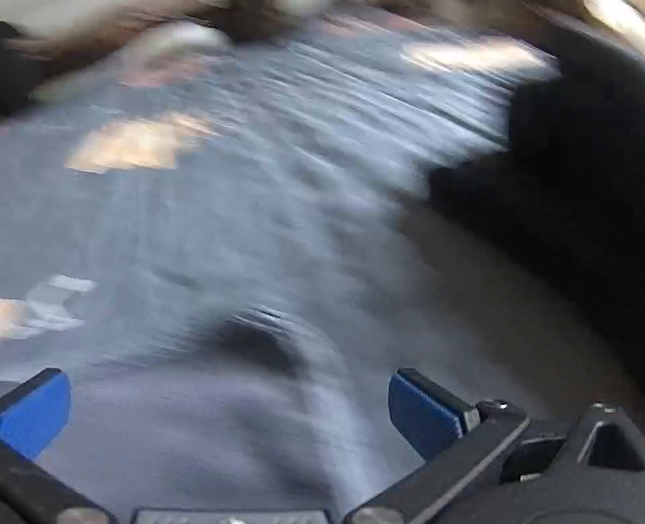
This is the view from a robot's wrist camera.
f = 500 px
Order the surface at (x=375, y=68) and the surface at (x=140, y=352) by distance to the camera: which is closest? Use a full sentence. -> Checking the surface at (x=375, y=68) against the surface at (x=140, y=352), the one with less depth is the surface at (x=140, y=352).
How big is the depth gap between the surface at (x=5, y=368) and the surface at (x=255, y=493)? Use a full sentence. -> The distance from the camera to the surface at (x=5, y=368) exceeds that to the surface at (x=255, y=493) by 106 millimeters.
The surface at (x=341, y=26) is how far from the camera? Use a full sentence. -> Seen from the camera, the surface at (x=341, y=26) lies at a depth of 1219 millimeters.
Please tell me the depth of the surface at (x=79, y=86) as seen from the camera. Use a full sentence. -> The surface at (x=79, y=86) lies at roughly 1104 millimeters from the camera.
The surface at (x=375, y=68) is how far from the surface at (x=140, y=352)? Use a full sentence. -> The distance separating the surface at (x=140, y=352) and the surface at (x=375, y=68) is roughly 609 millimeters.
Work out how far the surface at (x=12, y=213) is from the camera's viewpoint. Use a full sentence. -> Along the camera's viewing axis, the surface at (x=12, y=213) is 514 millimeters out.
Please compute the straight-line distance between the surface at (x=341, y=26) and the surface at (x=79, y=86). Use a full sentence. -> Taking depth into account, the surface at (x=341, y=26) and the surface at (x=79, y=86) are 694 millimeters apart.
